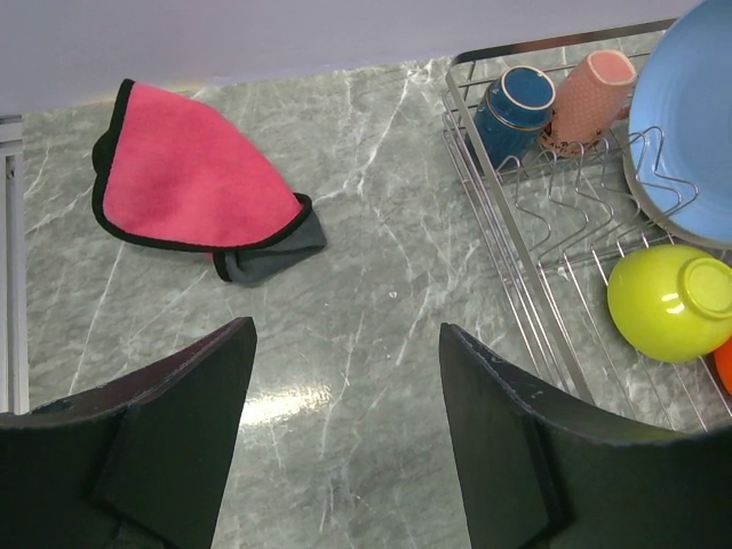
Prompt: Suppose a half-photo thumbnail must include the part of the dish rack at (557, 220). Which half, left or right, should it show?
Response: Right

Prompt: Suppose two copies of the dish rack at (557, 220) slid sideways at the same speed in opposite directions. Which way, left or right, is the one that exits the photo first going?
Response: Right

